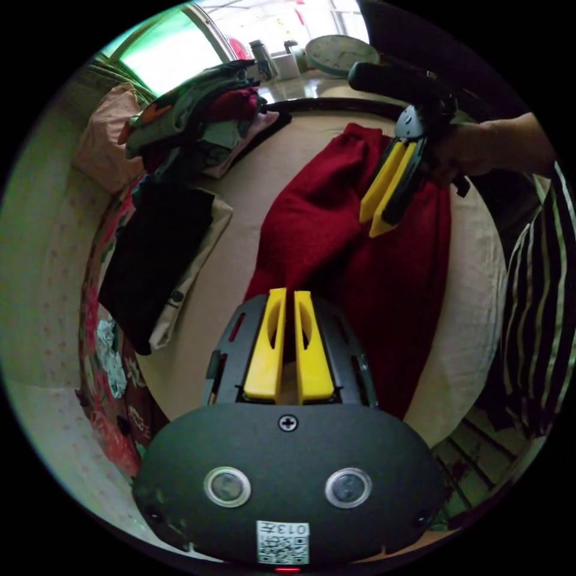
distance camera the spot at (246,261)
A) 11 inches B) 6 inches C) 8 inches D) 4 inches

A

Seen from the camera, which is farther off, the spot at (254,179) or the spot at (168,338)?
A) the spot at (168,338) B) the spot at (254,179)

B

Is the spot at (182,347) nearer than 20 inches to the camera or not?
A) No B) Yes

B

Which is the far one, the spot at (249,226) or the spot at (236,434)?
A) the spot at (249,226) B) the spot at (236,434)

A

